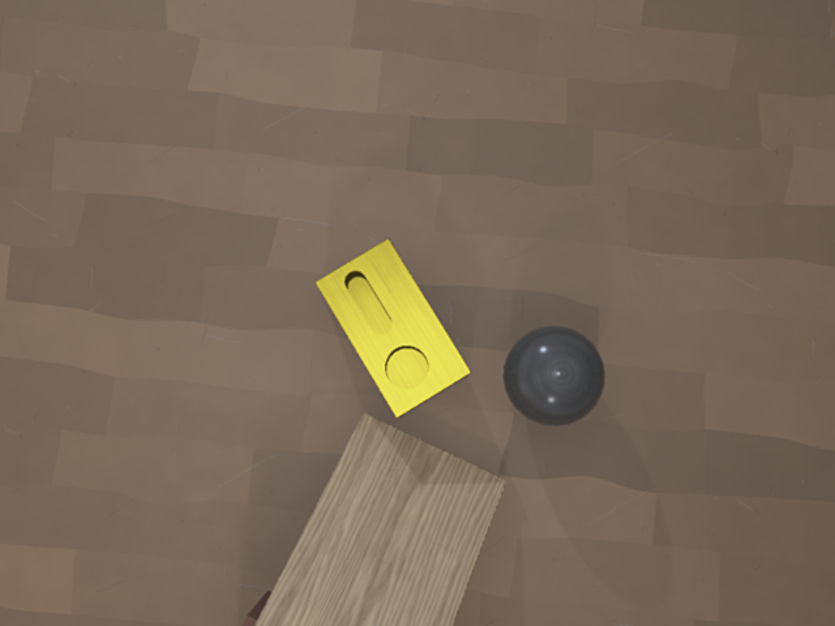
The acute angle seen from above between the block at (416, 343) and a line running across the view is 59°.
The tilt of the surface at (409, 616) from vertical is 62°.
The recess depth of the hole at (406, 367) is 2.5 centimeters.
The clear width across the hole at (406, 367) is 2.4 centimeters.
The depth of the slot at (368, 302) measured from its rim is 2.2 centimeters.
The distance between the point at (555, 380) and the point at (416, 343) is 7.8 centimeters.
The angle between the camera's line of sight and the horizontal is 83°.
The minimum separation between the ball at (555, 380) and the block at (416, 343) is 1.9 centimeters.
